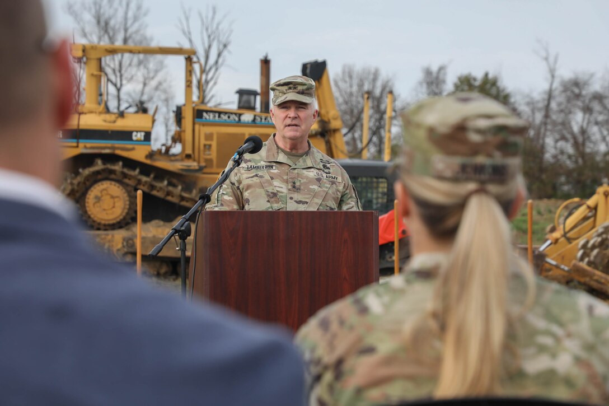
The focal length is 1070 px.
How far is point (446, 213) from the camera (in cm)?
210.9
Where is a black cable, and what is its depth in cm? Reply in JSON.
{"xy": [195, 252], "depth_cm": 405.4}
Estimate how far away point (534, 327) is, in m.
2.089
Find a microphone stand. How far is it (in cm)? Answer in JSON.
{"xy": [186, 225], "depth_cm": 396.0}
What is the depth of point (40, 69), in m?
1.735
